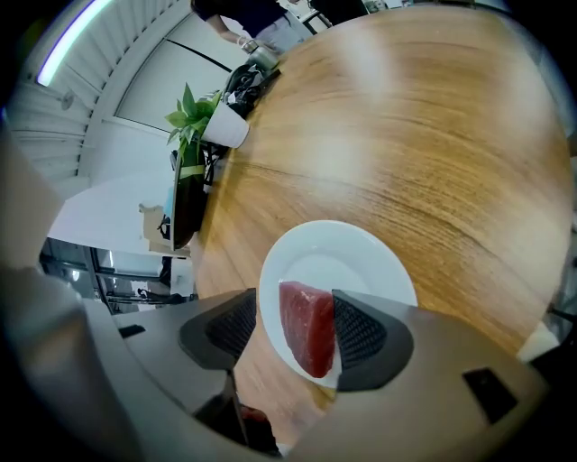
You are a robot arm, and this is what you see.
### What is the depth value of the spot at pixel (403,211)? (Unit: inches)
approximately 3.3in

### Estimate the camera's range to the round white plate at pixel (356,257). (Unit: inches)
approximately 3.7in

### Quick one: the spot at pixel (379,139) or the spot at pixel (177,265), which is farther out from the camera?
the spot at pixel (177,265)

### What distance is there between the round white plate at pixel (356,257) and the spot at pixel (177,265)? (Unit: inches)
approximately 150.6in

### Distance, the spot at pixel (222,142) to the spot at pixel (187,133)? (Unit: inches)
approximately 3.6in

### What's the depth of the spot at pixel (222,142) in this frame? (Unit: inches)
approximately 11.7in

### Work out whether the spot at pixel (385,178) or the spot at pixel (228,151) is the more distant one.
the spot at pixel (228,151)

